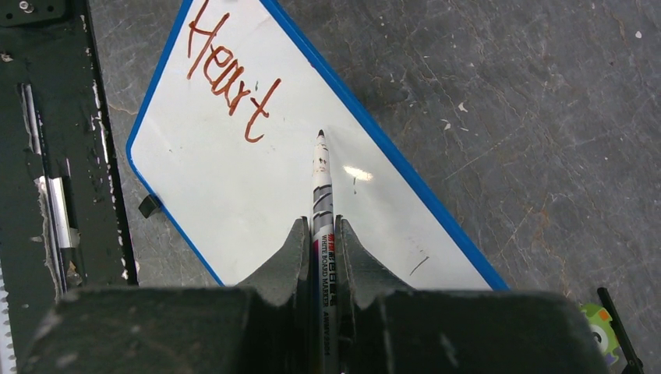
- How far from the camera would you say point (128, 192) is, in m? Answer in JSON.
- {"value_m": 0.329}
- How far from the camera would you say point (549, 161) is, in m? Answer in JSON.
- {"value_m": 0.337}
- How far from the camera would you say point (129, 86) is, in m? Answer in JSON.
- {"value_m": 0.337}
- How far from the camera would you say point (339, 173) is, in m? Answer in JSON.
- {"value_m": 0.197}
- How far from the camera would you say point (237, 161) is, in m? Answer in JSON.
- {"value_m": 0.235}
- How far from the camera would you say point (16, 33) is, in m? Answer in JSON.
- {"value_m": 0.335}
